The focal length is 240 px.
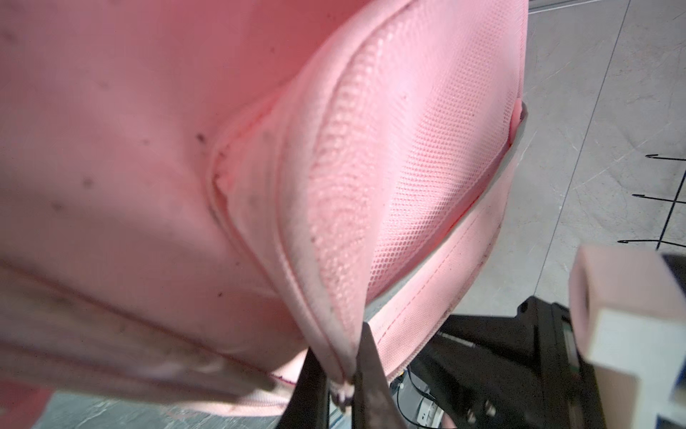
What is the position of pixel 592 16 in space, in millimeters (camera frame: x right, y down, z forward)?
(579, -405, 553)

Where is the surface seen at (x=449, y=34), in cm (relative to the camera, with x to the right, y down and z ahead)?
(3.4, -4.9, 7.5)

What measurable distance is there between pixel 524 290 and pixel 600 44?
0.568 metres

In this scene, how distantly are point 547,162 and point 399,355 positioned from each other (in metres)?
0.709

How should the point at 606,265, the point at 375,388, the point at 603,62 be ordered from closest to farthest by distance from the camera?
1. the point at 375,388
2. the point at 606,265
3. the point at 603,62

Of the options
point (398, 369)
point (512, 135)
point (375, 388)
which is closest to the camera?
point (375, 388)

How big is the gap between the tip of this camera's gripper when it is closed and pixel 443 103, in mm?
95

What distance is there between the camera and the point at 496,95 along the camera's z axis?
118 mm

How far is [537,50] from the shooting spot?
617 millimetres

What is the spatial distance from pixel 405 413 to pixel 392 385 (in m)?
0.172

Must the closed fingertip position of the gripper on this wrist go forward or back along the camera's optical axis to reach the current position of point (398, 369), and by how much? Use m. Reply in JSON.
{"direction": "forward", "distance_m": 0.030}

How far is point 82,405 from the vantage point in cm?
12.8

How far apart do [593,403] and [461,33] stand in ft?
0.541

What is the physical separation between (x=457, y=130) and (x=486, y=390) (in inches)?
4.84

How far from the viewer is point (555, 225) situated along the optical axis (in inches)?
23.31

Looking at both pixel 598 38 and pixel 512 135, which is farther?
pixel 598 38

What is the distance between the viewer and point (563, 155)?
1.926 ft

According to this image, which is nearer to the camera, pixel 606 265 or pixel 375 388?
pixel 375 388

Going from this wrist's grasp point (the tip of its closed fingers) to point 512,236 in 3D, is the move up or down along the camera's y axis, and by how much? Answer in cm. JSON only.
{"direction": "down", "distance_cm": 3.2}

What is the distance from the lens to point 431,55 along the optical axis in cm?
7.1

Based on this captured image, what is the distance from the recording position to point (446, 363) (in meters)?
0.138

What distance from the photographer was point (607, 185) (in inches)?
21.10

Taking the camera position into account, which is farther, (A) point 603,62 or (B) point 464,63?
(A) point 603,62

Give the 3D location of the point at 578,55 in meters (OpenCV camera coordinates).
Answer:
(0.563, -0.329, 0.569)

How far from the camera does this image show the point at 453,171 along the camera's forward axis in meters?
0.113

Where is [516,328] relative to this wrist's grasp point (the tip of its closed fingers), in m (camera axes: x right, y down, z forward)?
(0.101, 0.016, 0.045)

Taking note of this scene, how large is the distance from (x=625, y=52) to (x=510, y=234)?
437mm
